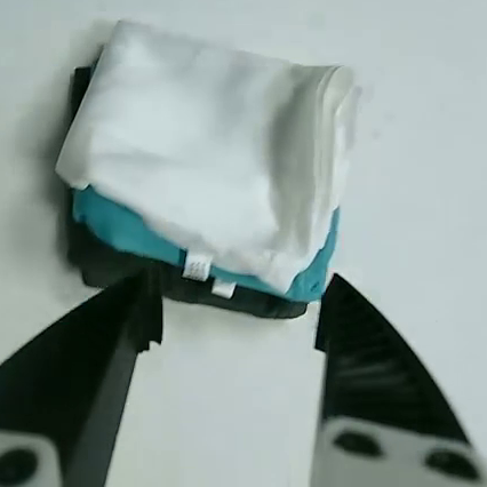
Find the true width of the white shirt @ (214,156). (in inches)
6 inches.
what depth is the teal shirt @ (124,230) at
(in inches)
11 inches.
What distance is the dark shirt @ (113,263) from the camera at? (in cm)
30 centimeters.
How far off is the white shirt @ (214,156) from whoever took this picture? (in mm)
297 millimeters.
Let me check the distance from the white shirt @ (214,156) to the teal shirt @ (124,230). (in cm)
7 centimeters.
